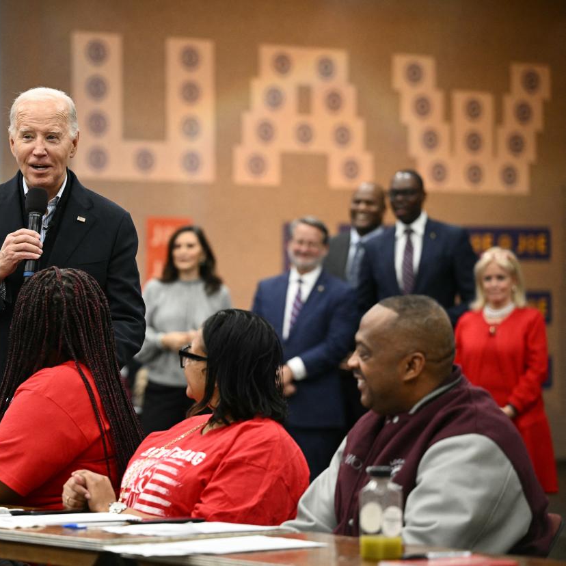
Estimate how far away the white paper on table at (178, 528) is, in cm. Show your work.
Edge pixels: (101, 528), (273, 528)
Actual span parallel to the image plane ≈ 30.2 cm
Span in pixels = 273 − 101 = 172 px
Focal length ≈ 2070 px
Distance from the camera = focal length × actual span / span in pixels = 2070 × 30.2 / 172 = 363.5 cm
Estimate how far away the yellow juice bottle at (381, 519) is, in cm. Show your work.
Edge pixels: (380, 465), (381, 560)
Actual span parallel to the image plane ≈ 14.6 cm
Span in pixels = √((381 − 380)² + (560 − 465)²) = 95 px
Distance from the camera = focal length × actual span / span in pixels = 2070 × 14.6 / 95 = 318.1 cm
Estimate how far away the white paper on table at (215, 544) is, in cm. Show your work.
Edge pixels: (115, 553), (305, 540)
Actual span parallel to the image plane ≈ 30.2 cm
Span in pixels = √((305 − 115)² + (553 − 540)²) = 190 px
Distance from the camera = focal length × actual span / span in pixels = 2070 × 30.2 / 190 = 329.0 cm
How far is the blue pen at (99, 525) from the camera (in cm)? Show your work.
Edge pixels: (62, 526), (128, 524)
Actual span parallel to the image plane ≈ 11.9 cm
Span in pixels = √((128 − 62)² + (526 − 524)²) = 66 px
Distance from the camera = focal length × actual span / span in pixels = 2070 × 11.9 / 66 = 373.2 cm
